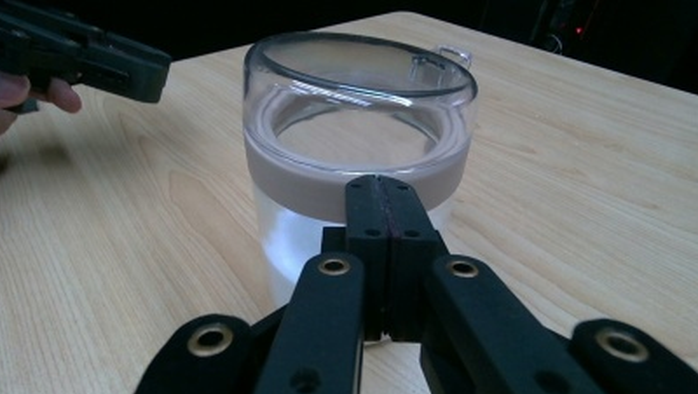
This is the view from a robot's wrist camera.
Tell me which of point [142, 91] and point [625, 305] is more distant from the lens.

Point [142, 91]

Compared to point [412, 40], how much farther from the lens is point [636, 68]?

~33.1 inches

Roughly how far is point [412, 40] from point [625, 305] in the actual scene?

~15.6 inches

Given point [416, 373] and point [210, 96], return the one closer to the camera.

Point [416, 373]

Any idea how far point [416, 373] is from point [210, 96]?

~11.6 inches

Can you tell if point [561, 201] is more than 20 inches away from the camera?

No

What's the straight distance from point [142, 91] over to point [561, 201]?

~10.5 inches

